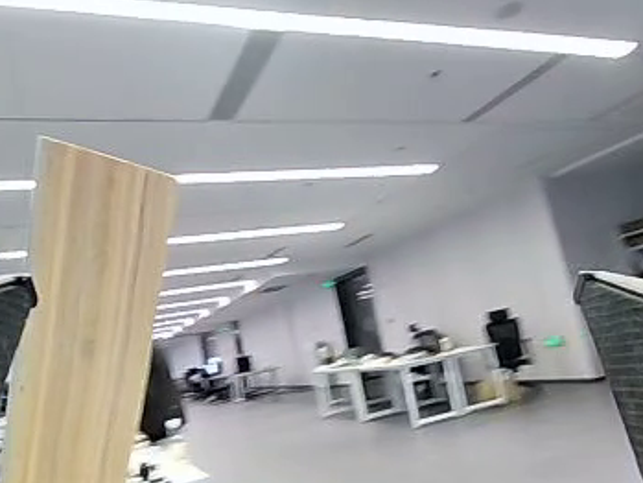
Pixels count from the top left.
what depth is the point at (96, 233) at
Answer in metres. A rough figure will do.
0.16 m
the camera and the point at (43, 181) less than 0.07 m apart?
no
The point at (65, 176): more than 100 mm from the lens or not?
yes
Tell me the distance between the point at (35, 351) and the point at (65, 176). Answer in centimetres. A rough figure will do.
6 cm
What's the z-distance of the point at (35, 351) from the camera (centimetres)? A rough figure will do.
17 cm
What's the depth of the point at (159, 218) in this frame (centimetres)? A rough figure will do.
17 cm
